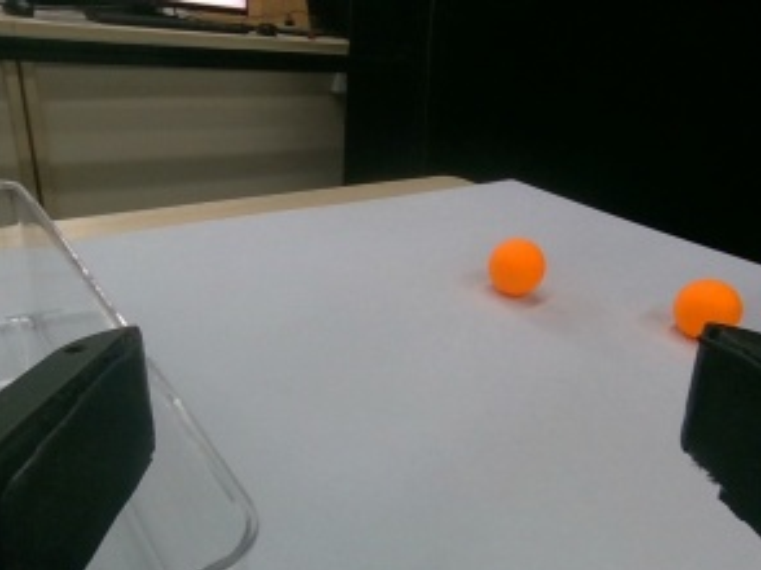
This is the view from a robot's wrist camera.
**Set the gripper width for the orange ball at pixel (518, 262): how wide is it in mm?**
37 mm

